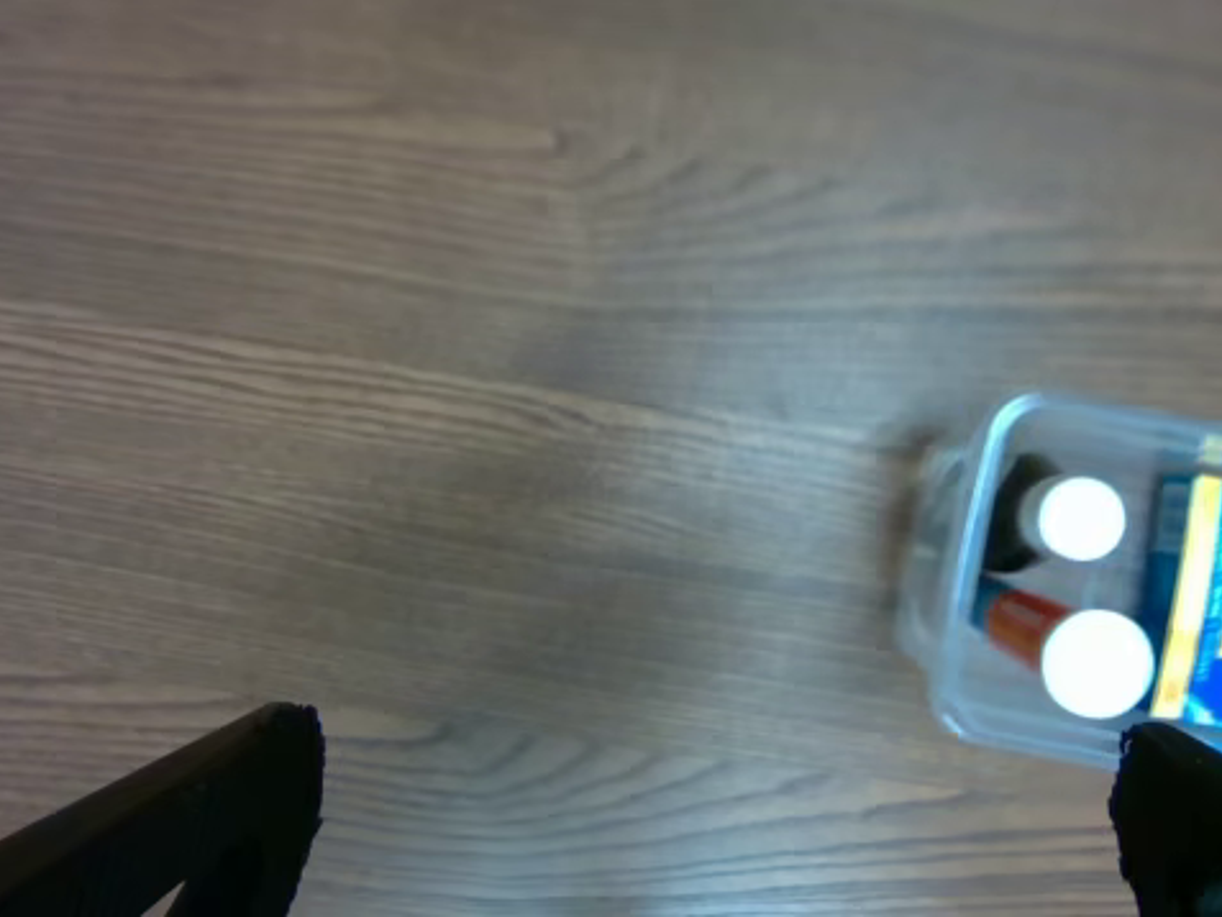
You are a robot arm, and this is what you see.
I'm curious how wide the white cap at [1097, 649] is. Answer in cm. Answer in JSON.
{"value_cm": 3.6}
